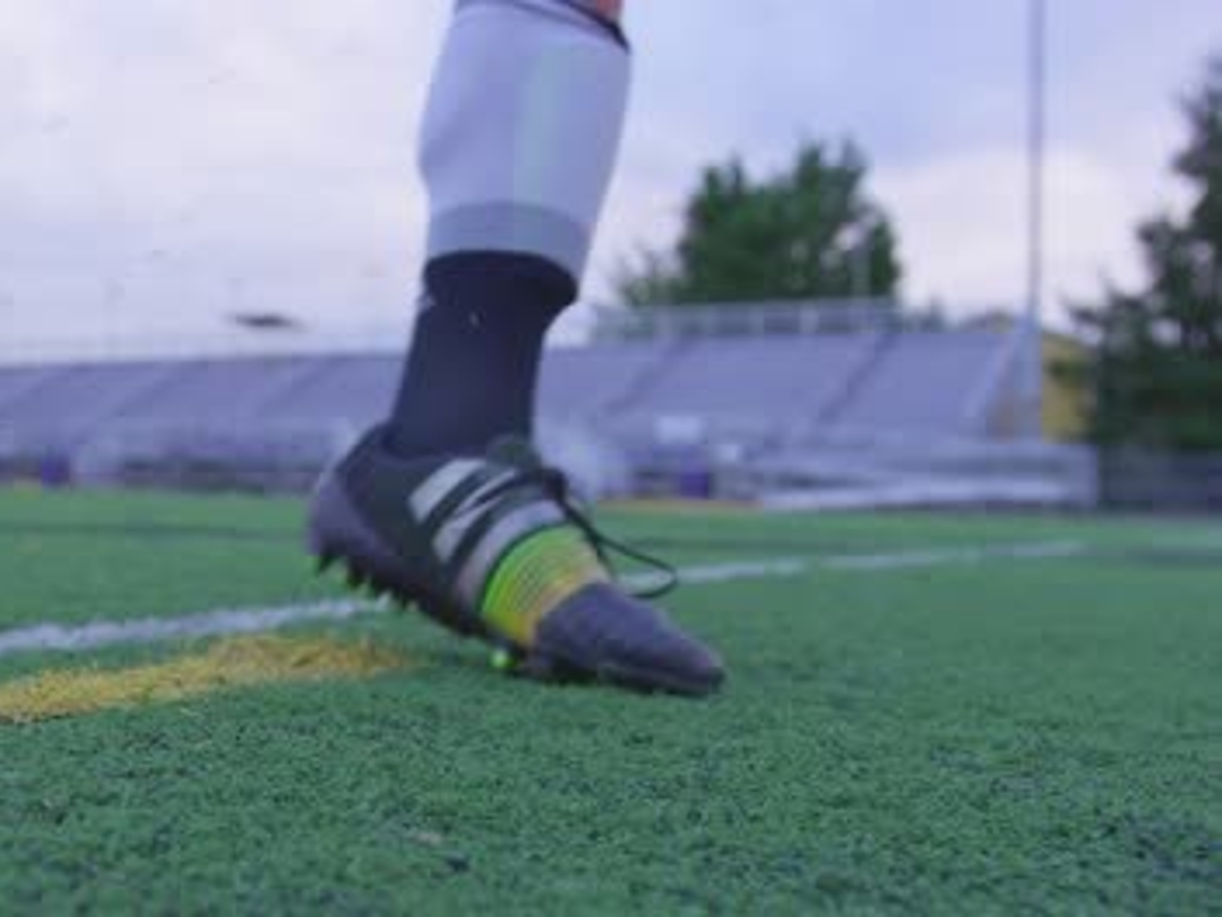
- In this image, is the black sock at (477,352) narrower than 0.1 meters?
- yes
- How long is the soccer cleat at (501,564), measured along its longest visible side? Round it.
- Approximately 0.3 meters.
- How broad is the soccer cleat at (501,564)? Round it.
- Probably around 0.1 meters.
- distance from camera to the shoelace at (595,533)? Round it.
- Maybe 1.4 meters.
